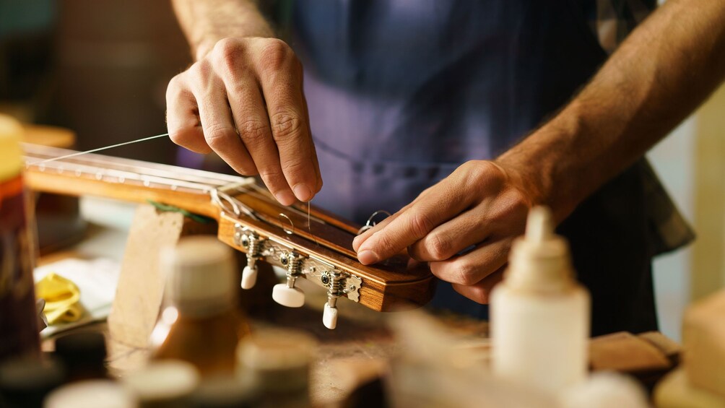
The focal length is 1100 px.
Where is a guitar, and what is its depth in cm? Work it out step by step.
Pixel: (244, 225)
Opposite edges: (24, 144), (430, 297)
Span in the image = √((430 - 24)² + (297 - 144)²) = 434 px
Physical span ≈ 45.0 cm
Distance = focal length · physical span / span in the image = 1100 · 45.0 / 434 = 114.1 cm
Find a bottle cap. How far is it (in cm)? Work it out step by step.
Pixel: (540, 257)
Opposite edges: (540, 206), (540, 291)
Span in the image = 291 - 206 = 85 px
Physical span ≈ 5.2 cm
Distance = focal length · physical span / span in the image = 1100 · 5.2 / 85 = 67.3 cm
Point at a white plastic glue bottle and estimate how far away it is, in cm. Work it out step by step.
Pixel: (540, 313)
Opposite edges: (539, 206), (541, 389)
Span in the image = √((541 - 539)² + (389 - 206)²) = 183 px
Physical span ≈ 11.3 cm
Distance = focal length · physical span / span in the image = 1100 · 11.3 / 183 = 67.9 cm
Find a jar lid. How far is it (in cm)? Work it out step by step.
Pixel: (199, 274)
Opposite edges: (185, 237), (212, 312)
Span in the image = √((212 - 185)² + (312 - 237)²) = 80 px
Physical span ≈ 5.1 cm
Distance = focal length · physical span / span in the image = 1100 · 5.1 / 80 = 70.1 cm
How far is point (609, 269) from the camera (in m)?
1.376
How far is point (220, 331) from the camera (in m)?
0.722
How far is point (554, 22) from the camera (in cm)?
132.7
